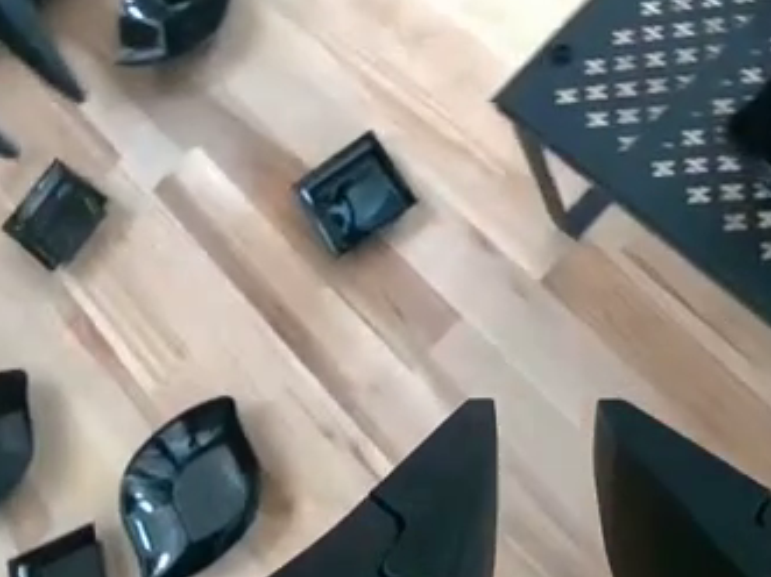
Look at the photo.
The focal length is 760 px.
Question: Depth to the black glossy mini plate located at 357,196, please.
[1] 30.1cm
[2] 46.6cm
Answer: 2

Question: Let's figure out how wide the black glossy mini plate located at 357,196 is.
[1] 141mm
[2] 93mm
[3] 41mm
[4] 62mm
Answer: 4

